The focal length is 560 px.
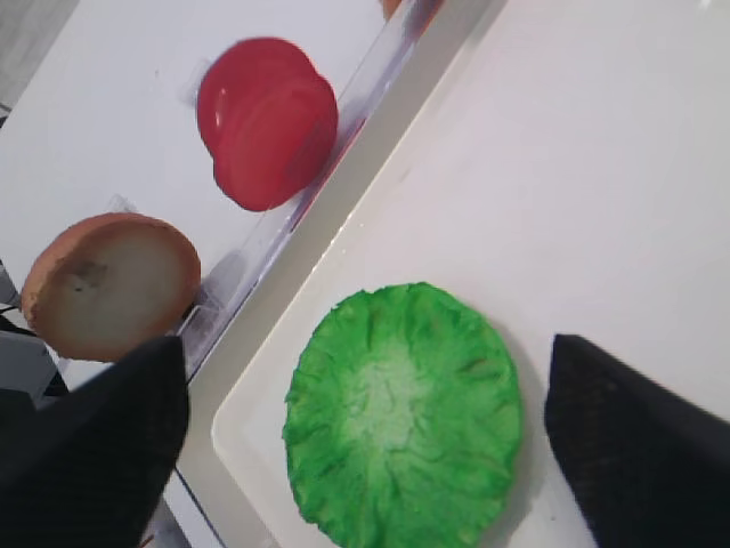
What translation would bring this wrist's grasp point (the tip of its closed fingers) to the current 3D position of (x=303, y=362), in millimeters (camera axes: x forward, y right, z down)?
(157, -32, 28)

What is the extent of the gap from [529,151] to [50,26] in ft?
1.916

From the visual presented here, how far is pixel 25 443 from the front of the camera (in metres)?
0.077

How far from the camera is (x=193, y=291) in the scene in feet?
1.178

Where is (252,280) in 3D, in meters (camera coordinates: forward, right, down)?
(0.341, -0.071, 0.015)

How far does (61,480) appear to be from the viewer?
0.241 feet

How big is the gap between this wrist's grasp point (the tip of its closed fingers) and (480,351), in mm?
127

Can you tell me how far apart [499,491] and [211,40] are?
15.76 inches

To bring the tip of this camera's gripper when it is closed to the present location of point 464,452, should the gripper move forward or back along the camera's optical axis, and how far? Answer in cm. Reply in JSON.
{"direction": "forward", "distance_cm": 10.4}

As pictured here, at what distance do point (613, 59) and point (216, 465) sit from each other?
300mm

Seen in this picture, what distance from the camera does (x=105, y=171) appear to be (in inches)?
18.87

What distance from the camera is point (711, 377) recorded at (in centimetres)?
21.5

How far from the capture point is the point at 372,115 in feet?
1.027

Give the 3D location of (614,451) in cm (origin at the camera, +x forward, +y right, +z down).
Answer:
(9.2, 4.0, 3.2)

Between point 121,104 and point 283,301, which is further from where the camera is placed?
point 121,104

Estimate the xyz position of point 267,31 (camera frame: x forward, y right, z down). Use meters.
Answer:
(0.424, -0.076, -0.170)

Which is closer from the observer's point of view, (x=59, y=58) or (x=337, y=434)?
(x=337, y=434)

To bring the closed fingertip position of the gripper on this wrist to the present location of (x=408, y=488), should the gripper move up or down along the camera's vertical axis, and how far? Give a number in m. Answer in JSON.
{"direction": "down", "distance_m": 0.070}

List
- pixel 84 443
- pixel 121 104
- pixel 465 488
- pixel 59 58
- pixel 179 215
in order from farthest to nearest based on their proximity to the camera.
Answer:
1. pixel 59 58
2. pixel 121 104
3. pixel 179 215
4. pixel 465 488
5. pixel 84 443

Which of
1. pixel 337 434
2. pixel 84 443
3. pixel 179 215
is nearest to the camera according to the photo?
pixel 84 443

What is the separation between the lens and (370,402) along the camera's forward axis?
0.838 feet

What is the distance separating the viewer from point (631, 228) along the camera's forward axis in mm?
246

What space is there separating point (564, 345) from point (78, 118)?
54.0cm

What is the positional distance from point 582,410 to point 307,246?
235 mm

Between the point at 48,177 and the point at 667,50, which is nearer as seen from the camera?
the point at 667,50

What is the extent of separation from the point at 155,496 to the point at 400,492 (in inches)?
5.70

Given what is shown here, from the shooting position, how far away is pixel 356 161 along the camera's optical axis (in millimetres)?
318
